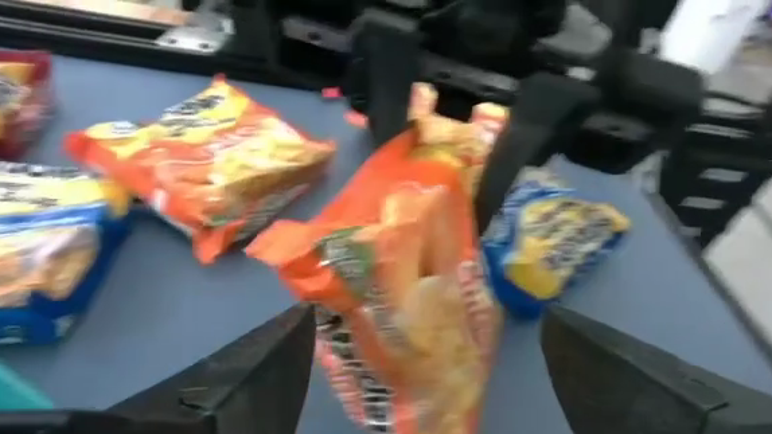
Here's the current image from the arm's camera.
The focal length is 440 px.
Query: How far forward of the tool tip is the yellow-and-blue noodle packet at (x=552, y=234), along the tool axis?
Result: 6.2 in
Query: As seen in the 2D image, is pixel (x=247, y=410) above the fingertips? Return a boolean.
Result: false
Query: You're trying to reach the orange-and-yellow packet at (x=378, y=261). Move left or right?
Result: left
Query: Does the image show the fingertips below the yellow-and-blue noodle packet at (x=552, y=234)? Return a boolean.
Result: true
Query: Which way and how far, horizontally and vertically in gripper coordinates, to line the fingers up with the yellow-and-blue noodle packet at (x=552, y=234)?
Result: right: 3.5 in, down: 1.2 in
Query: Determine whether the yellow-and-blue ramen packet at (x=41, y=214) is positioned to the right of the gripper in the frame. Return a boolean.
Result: false
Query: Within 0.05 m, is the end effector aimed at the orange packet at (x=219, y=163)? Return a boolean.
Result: false
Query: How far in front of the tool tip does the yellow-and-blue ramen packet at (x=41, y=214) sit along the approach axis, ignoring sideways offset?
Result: 4.3 in
